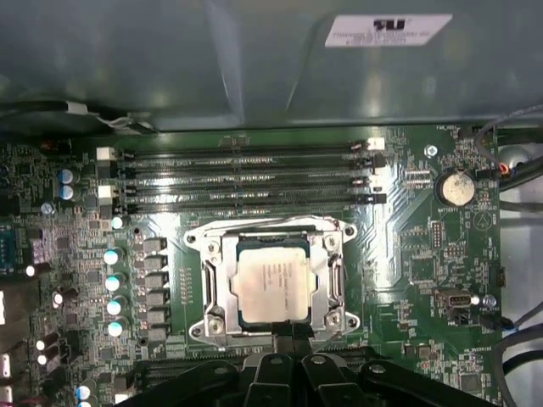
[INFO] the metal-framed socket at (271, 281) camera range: 20 cm.
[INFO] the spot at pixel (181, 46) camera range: 10 cm.
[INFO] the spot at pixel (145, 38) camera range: 10 cm.
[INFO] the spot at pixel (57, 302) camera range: 19 cm.
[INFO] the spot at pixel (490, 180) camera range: 21 cm.
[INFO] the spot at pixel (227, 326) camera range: 20 cm.
